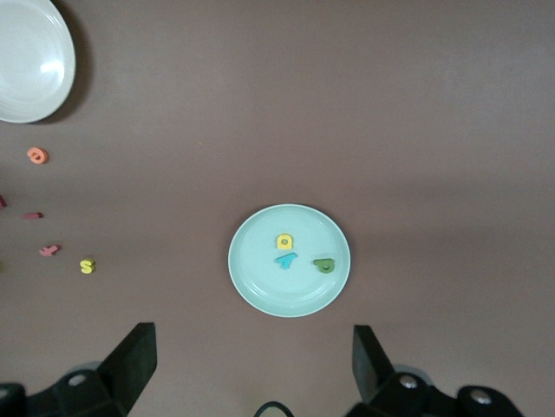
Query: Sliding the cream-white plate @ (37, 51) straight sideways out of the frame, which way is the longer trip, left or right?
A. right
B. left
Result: A
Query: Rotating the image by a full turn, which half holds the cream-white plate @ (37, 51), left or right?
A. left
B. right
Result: A
